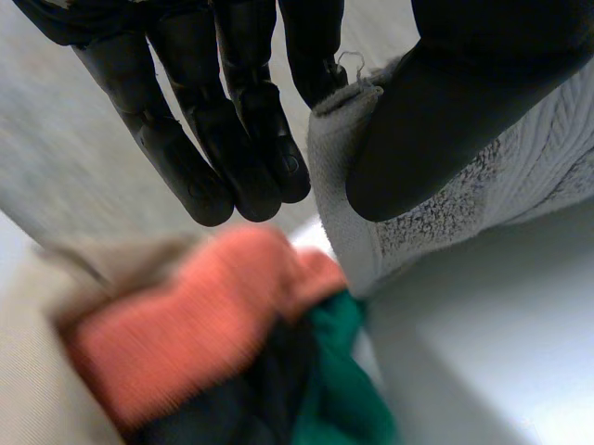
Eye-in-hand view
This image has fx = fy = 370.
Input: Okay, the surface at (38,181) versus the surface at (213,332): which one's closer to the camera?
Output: surface at (213,332)
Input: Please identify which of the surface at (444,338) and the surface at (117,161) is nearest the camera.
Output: surface at (444,338)
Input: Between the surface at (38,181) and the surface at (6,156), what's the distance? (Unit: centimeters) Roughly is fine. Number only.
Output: 5
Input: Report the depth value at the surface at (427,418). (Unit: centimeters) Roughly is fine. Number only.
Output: 21
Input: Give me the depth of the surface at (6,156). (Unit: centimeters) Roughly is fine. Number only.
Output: 48
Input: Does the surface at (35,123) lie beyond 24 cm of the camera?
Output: yes
